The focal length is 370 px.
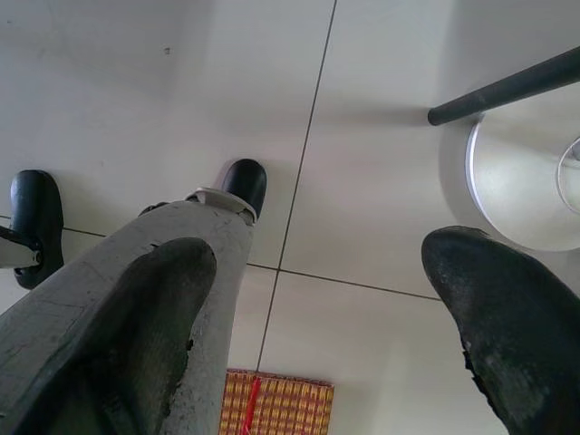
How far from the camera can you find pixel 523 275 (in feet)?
0.227

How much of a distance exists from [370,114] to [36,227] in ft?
1.837

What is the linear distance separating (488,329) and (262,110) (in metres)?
0.551

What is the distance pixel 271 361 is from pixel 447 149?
0.466 m

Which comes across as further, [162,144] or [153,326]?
[162,144]

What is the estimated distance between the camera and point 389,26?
1.881 ft

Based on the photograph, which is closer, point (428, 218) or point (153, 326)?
point (153, 326)

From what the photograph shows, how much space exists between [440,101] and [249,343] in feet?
1.686

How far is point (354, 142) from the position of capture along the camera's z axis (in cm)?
59.7

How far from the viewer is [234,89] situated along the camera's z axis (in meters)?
0.580

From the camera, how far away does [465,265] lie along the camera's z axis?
8.3 centimetres

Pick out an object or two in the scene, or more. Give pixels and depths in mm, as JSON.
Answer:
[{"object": "yellow woven mat", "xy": [276, 401], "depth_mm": 637}]

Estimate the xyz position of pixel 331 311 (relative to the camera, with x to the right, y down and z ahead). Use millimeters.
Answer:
(72, 174, 649)

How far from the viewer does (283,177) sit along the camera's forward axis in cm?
60.4

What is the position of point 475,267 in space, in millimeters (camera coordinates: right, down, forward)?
(40, 12, 80)

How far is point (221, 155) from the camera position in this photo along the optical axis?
591 mm

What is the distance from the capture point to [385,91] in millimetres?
585
